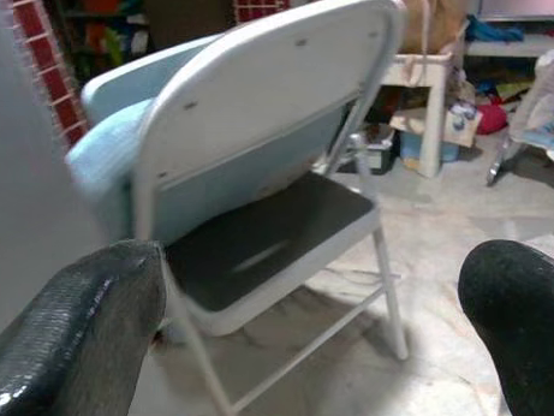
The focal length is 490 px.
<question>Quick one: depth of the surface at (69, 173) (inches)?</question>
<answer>15.8 in.</answer>
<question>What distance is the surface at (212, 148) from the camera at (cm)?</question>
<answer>60.2 cm.</answer>
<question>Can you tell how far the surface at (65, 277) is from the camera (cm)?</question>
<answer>7.3 cm.</answer>
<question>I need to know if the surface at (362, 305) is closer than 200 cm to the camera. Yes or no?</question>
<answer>Yes.</answer>
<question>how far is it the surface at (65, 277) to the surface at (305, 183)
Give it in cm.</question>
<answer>87.5 cm.</answer>
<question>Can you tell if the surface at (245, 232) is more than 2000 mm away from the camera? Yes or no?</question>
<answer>No.</answer>
